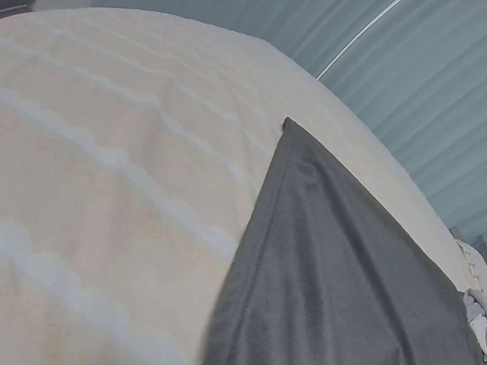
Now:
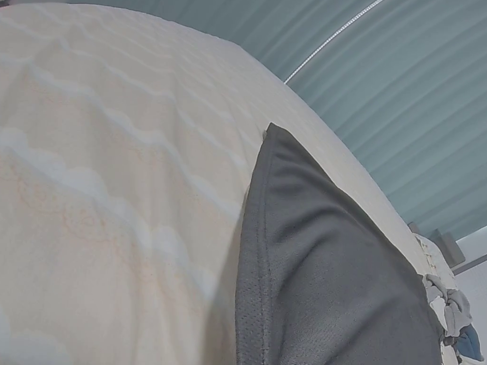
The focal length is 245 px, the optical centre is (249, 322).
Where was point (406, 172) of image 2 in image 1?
[447, 174]
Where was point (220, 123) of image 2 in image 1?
[220, 126]
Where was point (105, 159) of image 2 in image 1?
[44, 194]
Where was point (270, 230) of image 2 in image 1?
[266, 263]
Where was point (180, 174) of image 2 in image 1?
[145, 199]
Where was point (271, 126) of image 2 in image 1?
[288, 123]
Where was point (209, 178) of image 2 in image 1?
[188, 199]
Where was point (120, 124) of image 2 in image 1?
[77, 143]
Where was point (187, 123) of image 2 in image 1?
[173, 129]
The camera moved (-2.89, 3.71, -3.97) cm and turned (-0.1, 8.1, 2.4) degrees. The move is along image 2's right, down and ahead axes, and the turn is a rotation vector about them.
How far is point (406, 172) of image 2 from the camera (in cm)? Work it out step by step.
In image 1: (447, 174)
Lens distortion: too large to triangulate
Estimated depth ≈ 131.4 cm
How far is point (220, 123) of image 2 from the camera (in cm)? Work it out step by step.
In image 1: (220, 126)
Lens distortion: too large to triangulate
Estimated depth ≈ 22.4 cm
